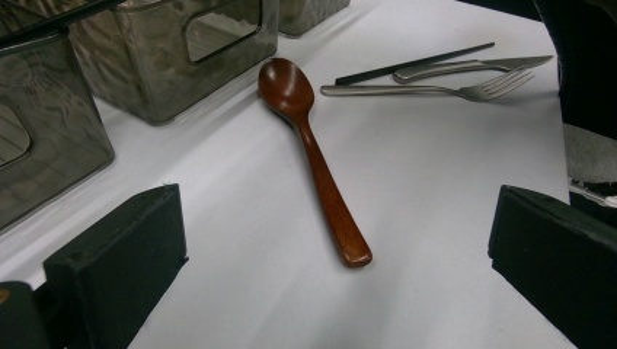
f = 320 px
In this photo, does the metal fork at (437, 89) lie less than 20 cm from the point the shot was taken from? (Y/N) N
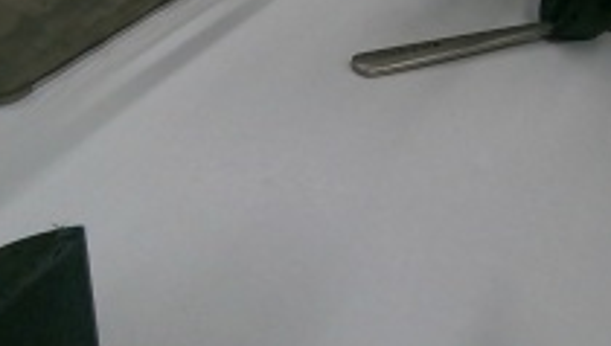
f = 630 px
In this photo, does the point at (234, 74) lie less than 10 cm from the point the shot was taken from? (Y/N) N
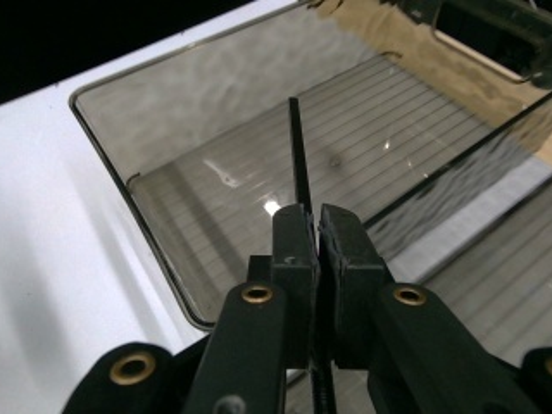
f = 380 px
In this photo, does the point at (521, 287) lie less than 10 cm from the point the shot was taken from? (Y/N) N
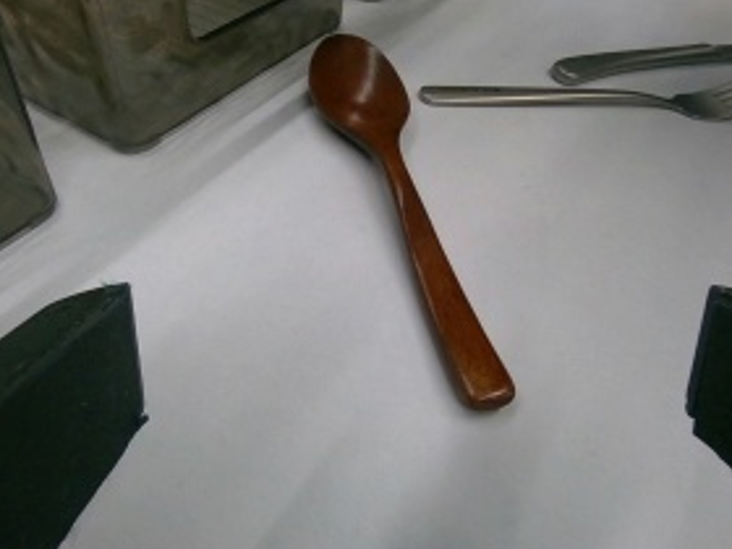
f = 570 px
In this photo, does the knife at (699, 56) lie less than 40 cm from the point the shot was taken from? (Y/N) Y
